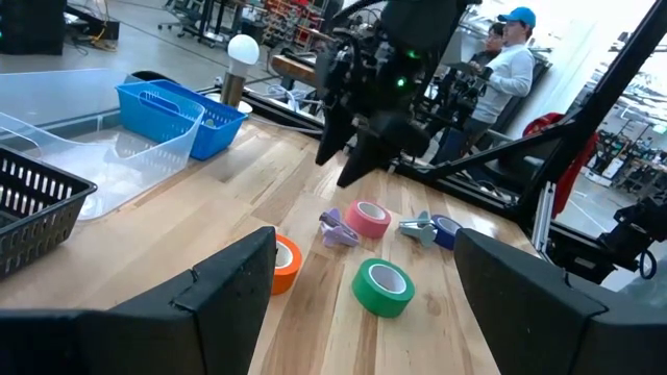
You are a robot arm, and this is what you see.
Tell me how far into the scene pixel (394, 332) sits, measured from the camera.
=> about 32.8cm
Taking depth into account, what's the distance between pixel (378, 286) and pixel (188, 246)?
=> about 19.3cm
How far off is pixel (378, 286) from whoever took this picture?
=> about 34.1cm
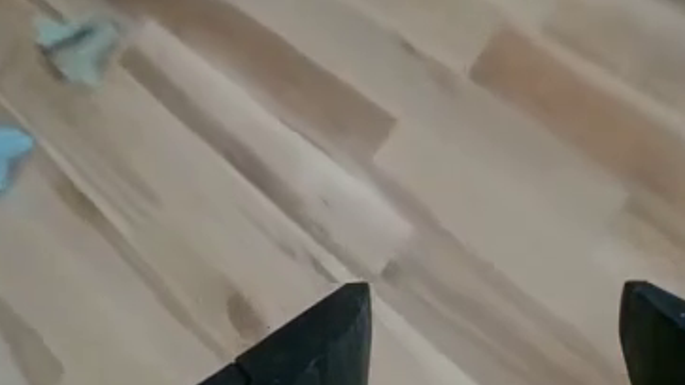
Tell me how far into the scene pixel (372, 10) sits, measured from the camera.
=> about 39.8cm
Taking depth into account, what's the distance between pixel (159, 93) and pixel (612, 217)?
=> about 33.2cm
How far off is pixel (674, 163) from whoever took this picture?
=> about 28.7cm
